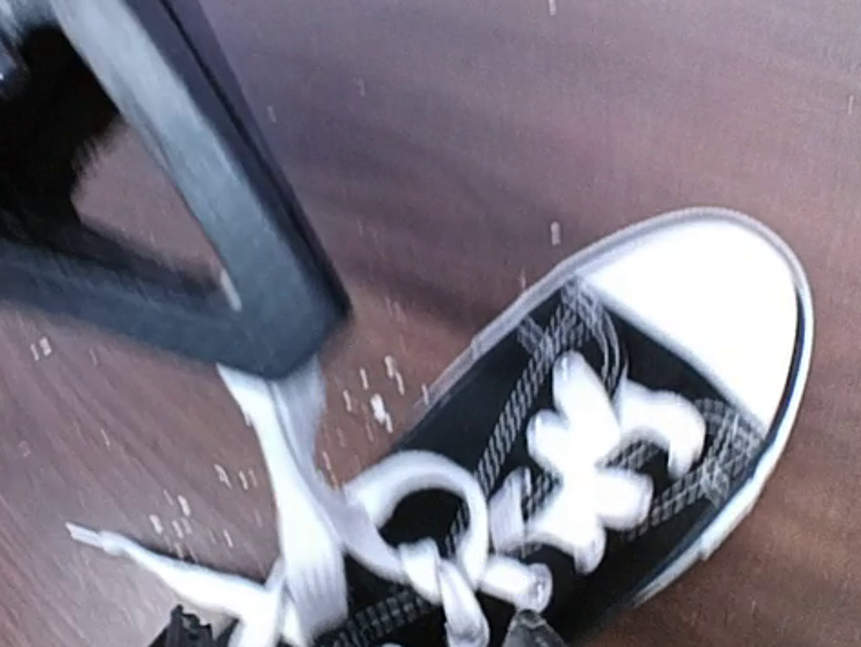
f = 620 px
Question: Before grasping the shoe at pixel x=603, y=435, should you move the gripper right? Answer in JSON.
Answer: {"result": true}

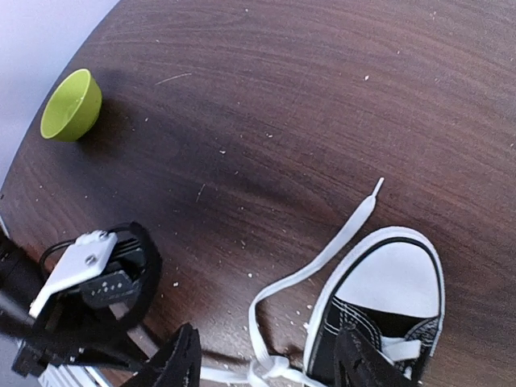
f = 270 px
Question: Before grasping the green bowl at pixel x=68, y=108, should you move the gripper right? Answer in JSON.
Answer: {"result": false}

